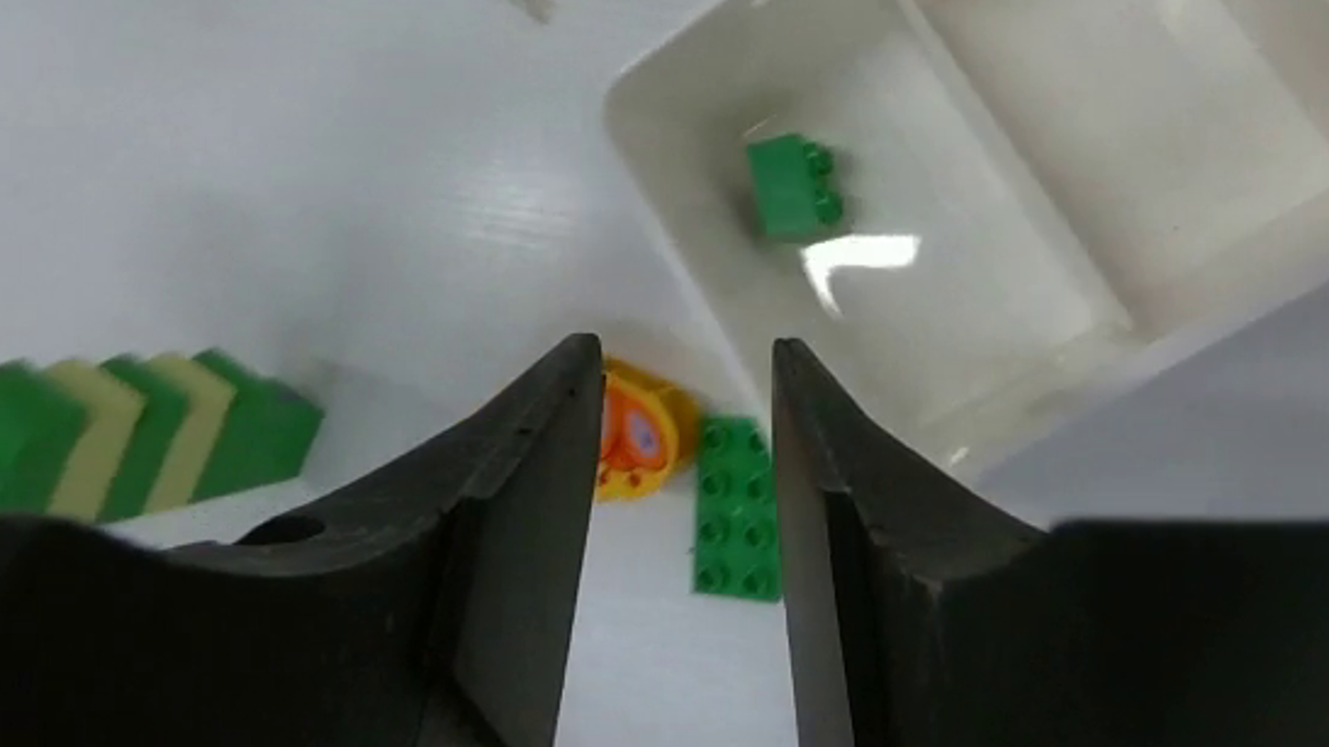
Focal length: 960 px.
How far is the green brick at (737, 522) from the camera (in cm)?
33.4
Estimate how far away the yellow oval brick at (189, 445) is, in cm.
34.8
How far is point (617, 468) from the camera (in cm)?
32.4
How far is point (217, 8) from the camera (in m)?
0.421
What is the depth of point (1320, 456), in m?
0.289
